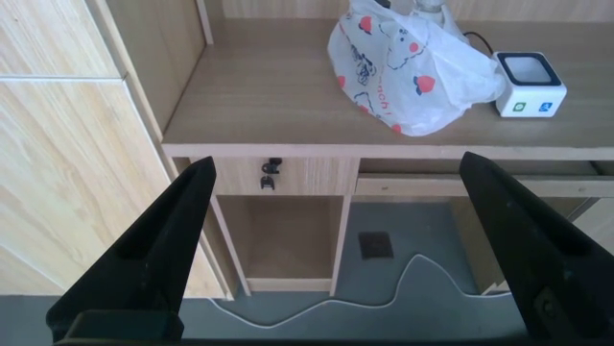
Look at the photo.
farther from lens, the point at (354, 37) or the point at (47, 208) = point at (47, 208)
camera range to the point at (608, 194) (millimeters) = 569
distance from camera to the point at (311, 270) (millimeters) = 882
